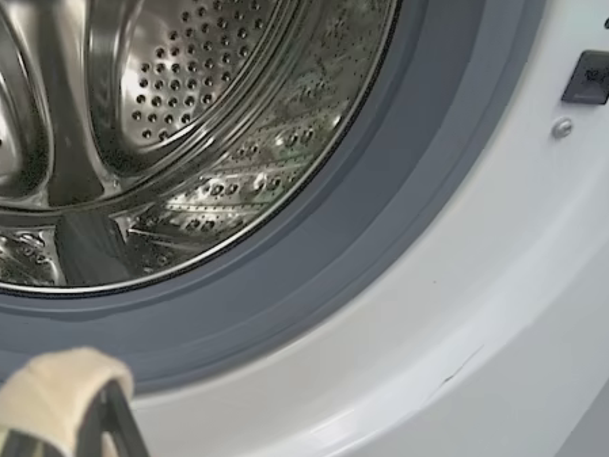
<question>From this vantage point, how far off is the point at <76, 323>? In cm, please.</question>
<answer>29.9 cm</answer>
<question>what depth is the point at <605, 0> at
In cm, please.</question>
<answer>28.7 cm</answer>
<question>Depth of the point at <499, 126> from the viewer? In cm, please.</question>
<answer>30.3 cm</answer>
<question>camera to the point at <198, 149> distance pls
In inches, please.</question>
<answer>22.0 in</answer>
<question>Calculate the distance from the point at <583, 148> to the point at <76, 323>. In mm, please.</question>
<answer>229 mm</answer>
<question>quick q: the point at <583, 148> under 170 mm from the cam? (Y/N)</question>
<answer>N</answer>
